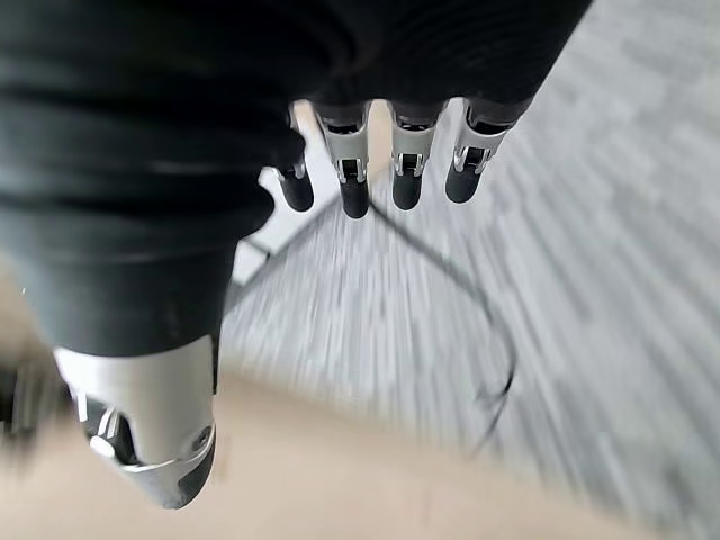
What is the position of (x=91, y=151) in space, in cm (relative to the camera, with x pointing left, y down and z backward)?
(2.8, -1.5, -4.1)

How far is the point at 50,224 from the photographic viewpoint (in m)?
0.046

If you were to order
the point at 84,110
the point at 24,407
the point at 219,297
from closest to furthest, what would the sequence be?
the point at 84,110
the point at 219,297
the point at 24,407

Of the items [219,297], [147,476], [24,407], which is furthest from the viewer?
[24,407]

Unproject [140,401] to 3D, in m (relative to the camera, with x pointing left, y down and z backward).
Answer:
(0.039, 0.022, -0.068)

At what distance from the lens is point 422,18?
0.059 m

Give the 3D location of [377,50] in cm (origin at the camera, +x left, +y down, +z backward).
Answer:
(-0.6, -4.2, -6.3)

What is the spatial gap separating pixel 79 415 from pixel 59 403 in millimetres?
162

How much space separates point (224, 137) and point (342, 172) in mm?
129

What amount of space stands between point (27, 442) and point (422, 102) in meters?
0.244

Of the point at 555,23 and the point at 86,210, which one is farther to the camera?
the point at 555,23

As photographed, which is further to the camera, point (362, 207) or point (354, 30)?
point (362, 207)

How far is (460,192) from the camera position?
19.0 centimetres

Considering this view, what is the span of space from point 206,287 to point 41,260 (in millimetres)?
21

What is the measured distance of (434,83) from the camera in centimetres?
7.7

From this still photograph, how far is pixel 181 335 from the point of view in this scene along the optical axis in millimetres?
61

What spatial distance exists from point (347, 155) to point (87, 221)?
127 mm

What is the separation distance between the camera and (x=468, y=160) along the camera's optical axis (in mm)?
163

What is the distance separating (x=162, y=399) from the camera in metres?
0.071

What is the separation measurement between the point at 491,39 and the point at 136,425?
0.332 ft

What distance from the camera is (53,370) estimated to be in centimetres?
19.4

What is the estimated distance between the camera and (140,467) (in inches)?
3.20

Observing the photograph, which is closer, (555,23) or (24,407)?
(555,23)
